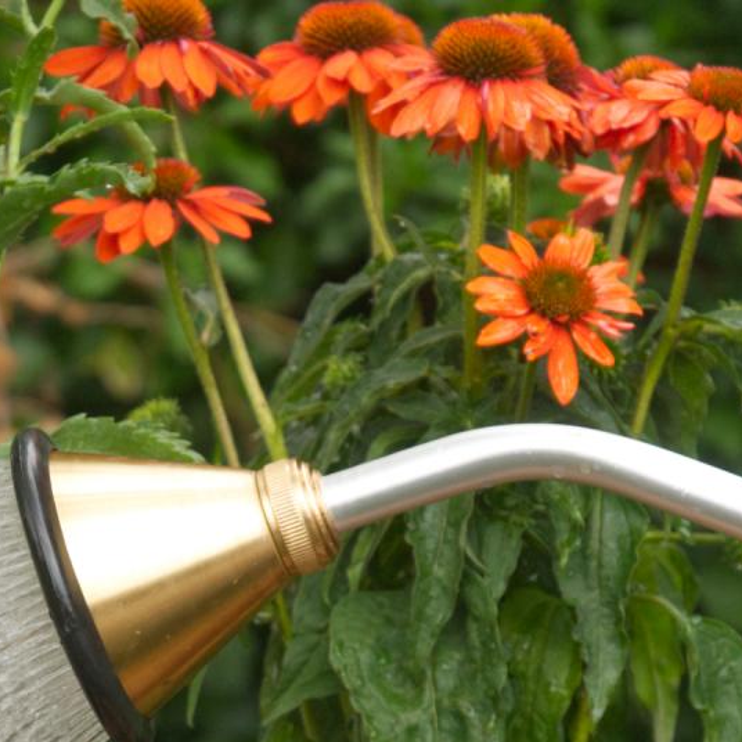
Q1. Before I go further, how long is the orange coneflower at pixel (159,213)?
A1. 7.6 cm

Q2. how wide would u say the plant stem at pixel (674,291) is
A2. 0.4 cm

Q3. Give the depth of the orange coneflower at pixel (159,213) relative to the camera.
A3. 117.4 cm

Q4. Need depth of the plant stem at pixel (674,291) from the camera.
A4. 117.0 cm

